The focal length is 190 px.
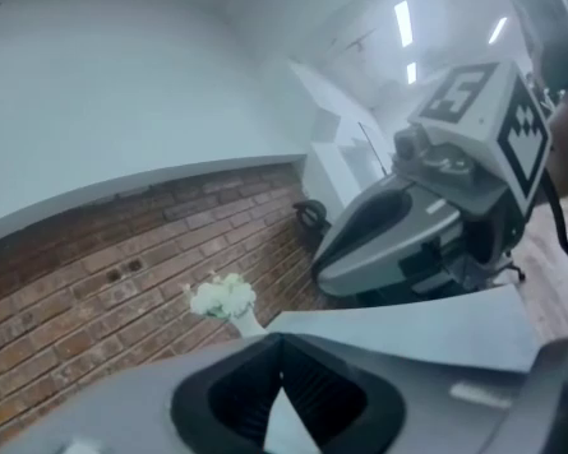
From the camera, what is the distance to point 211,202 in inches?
29.69

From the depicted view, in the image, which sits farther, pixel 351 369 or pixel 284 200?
pixel 284 200

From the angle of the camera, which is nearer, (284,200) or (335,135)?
(284,200)

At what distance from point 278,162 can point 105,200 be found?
885 mm

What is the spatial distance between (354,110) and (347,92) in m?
0.81

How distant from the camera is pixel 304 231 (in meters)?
1.13

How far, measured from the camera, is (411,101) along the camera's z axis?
12.897 feet

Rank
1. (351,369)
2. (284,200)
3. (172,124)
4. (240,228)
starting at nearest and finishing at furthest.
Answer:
(351,369), (172,124), (240,228), (284,200)

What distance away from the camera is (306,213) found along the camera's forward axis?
3.260 ft

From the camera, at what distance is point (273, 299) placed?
0.81 m

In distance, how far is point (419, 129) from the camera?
0.376ft

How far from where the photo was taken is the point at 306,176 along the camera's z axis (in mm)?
1255

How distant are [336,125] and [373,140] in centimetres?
104.6

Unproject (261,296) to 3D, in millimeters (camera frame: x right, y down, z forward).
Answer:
(-94, 292, 769)

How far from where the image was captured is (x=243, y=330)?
1.384ft

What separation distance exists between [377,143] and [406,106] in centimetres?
331.1

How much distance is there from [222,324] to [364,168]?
2.19 metres

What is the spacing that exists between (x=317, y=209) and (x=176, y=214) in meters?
0.61

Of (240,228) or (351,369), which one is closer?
(351,369)

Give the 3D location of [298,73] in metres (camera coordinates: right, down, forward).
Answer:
(0.102, -0.987, 1.066)

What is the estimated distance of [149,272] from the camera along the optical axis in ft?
1.67

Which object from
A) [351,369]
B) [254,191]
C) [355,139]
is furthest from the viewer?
[355,139]

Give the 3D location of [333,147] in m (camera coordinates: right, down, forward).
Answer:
(0.378, -0.605, 1.399)
